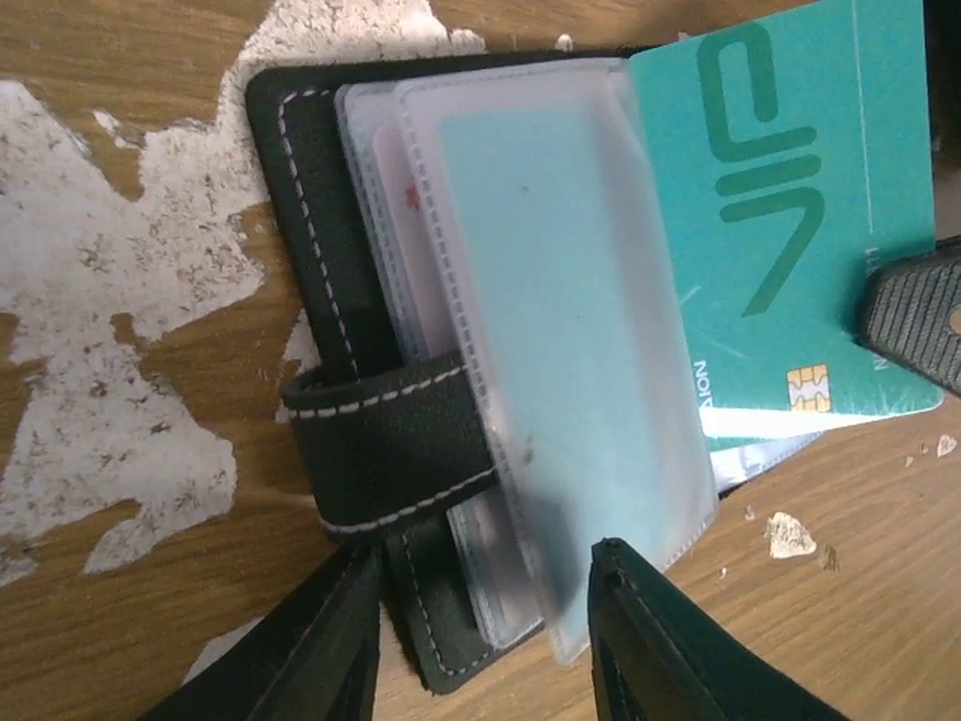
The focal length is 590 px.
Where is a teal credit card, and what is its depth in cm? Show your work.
Position in the image: (786, 120)
Endpoints: (669, 243), (932, 194)
Apparent span = √((932 − 669)² + (243 − 194)²) = 268 px
Real span ≈ 5.2 cm
Distance from the camera = focal length × real span / apparent span = 590 × 5.2 / 268 = 11.4 cm
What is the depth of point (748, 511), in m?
0.16
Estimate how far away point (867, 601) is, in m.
0.20
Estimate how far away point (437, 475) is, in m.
0.08
